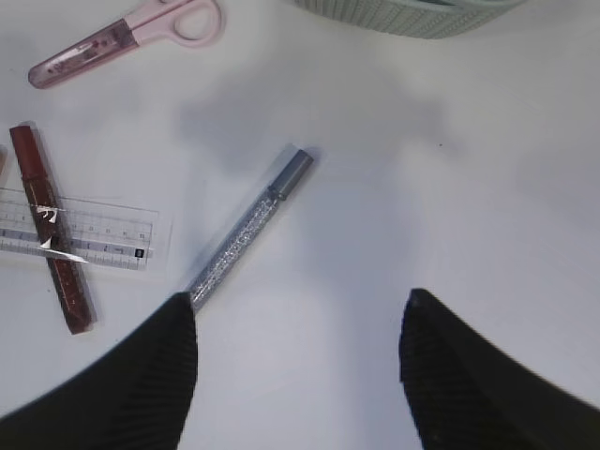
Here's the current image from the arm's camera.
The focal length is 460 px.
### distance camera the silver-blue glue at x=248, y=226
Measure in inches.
Approximately 11.1 in

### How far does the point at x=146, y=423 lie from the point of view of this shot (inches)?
Approximately 3.3 in

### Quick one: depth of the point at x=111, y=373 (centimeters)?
Approximately 8.0 cm

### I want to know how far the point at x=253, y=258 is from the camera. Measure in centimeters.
Approximately 29.3 cm

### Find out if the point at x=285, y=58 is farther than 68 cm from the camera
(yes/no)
No

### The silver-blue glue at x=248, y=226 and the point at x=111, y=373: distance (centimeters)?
Approximately 20.3 cm

